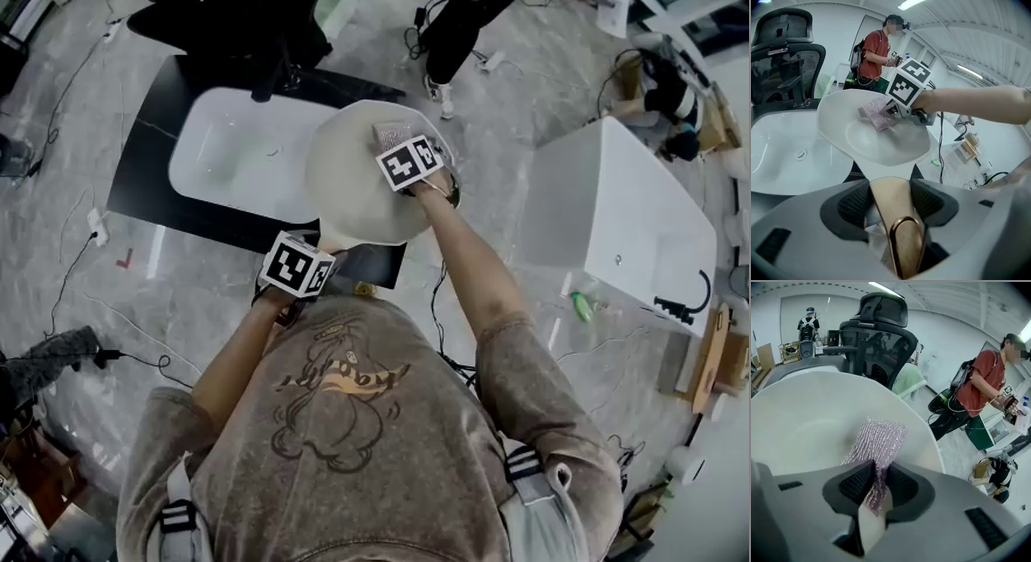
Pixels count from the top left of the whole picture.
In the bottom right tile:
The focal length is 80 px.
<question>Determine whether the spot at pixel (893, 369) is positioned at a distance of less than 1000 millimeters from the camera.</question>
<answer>yes</answer>
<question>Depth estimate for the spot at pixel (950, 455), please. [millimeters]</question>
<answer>1299 millimeters from the camera.</answer>
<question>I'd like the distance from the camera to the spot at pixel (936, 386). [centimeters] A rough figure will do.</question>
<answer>It's 259 centimeters away.</answer>
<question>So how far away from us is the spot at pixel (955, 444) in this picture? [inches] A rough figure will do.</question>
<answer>It's about 60 inches away.</answer>
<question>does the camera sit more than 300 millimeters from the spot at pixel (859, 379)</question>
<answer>no</answer>
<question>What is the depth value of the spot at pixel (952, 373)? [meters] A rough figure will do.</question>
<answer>Roughly 2.08 meters.</answer>
